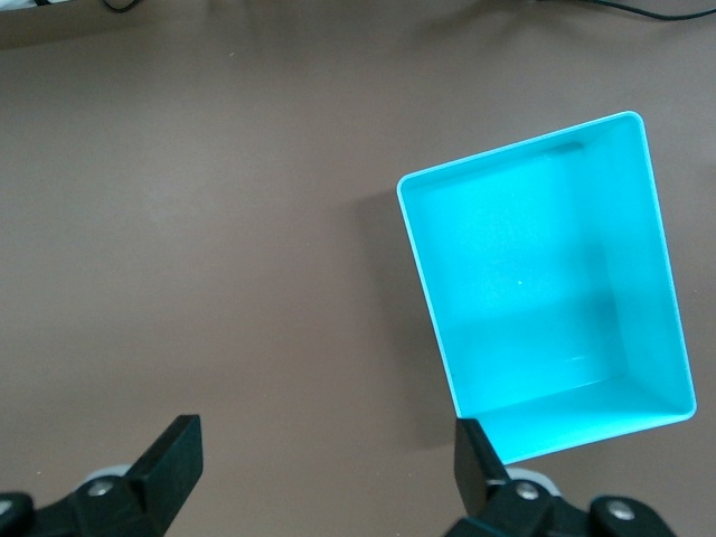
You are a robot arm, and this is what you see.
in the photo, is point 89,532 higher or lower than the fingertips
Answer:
Lower
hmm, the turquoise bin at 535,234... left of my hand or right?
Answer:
Right
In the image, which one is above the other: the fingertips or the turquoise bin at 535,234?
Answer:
The turquoise bin at 535,234
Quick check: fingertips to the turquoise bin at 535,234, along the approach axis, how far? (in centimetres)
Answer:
About 36.5 cm
